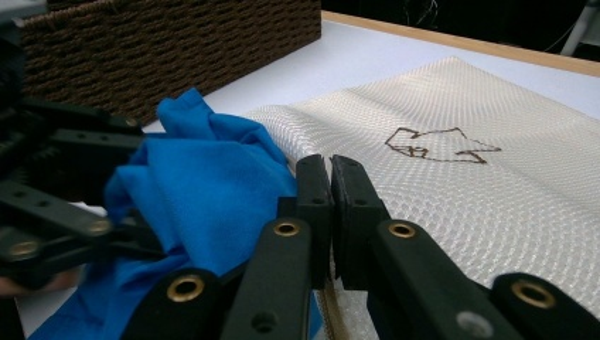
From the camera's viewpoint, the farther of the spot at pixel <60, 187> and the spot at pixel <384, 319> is the spot at pixel <60, 187>.
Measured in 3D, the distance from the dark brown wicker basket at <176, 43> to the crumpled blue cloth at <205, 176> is 25 centimeters.
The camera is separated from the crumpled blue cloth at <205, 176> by 12 centimeters.
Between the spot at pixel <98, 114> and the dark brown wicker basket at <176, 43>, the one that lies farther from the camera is the dark brown wicker basket at <176, 43>.
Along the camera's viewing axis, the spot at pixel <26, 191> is 12 centimeters out.
